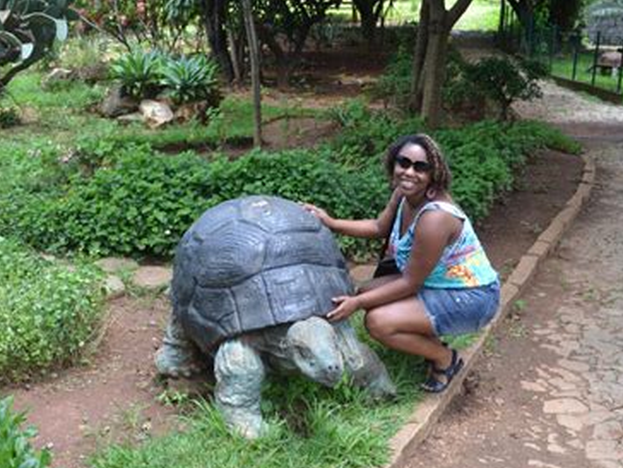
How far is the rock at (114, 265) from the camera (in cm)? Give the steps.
Edge pixels: (96, 264), (138, 264)
Actual size ≈ 28.1 cm
Size in the image = 138 − 96 = 42 px
Focal length ≈ 760 px
Depth = focal length × actual size ÷ size in the image = 760 × 28.1 ÷ 42 = 508.5 cm
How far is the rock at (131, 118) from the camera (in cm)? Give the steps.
Edge pixels: (115, 119), (145, 117)
Actual size ≈ 37.3 cm
Size in the image = √((145 − 115)² + (119 − 117)²) = 30 px
Depth = focal length × actual size ÷ size in the image = 760 × 37.3 ÷ 30 = 944.9 cm
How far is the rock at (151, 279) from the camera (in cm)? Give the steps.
Edge pixels: (131, 277), (172, 277)
Actual size ≈ 25.6 cm
Size in the image = 172 − 131 = 41 px
Depth = focal length × actual size ÷ size in the image = 760 × 25.6 ÷ 41 = 474.5 cm
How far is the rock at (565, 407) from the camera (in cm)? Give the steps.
Edge pixels: (542, 407), (587, 407)
Actual size ≈ 22.4 cm
Size in the image = 587 − 542 = 45 px
Depth = focal length × actual size ÷ size in the image = 760 × 22.4 ÷ 45 = 378.3 cm
